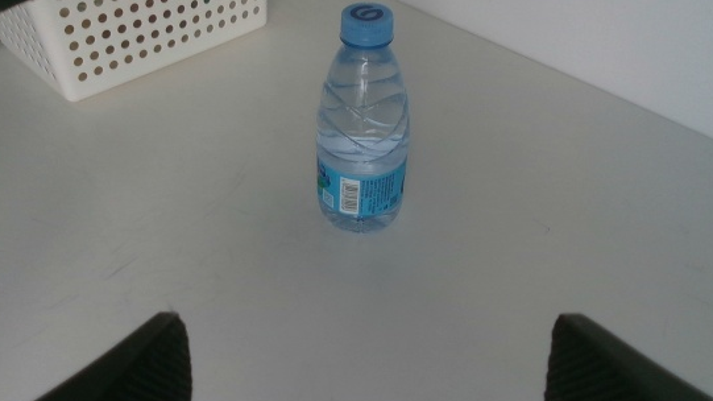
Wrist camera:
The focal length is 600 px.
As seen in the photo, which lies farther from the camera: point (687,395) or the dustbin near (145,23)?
the dustbin near (145,23)
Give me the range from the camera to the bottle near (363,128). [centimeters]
39.0 centimeters
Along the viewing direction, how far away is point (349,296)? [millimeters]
413 millimeters
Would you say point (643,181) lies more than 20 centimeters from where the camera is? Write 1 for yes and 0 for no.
1
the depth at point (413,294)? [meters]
0.416 meters
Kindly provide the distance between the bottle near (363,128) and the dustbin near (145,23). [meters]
0.290 meters
